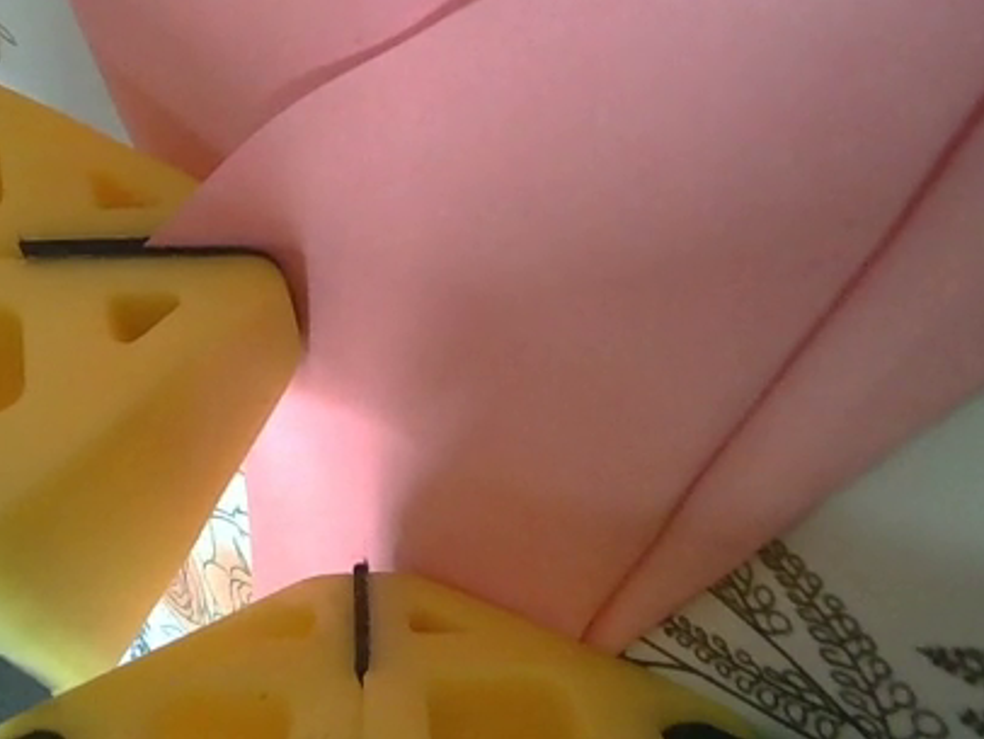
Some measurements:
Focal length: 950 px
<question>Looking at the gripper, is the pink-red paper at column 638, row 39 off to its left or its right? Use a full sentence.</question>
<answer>Relative to my fingers, the pink-red paper at column 638, row 39 is on my right.</answer>
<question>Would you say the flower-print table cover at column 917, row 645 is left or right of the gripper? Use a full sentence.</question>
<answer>Horizontally, the flower-print table cover at column 917, row 645 is offset from the gripper to the right.</answer>
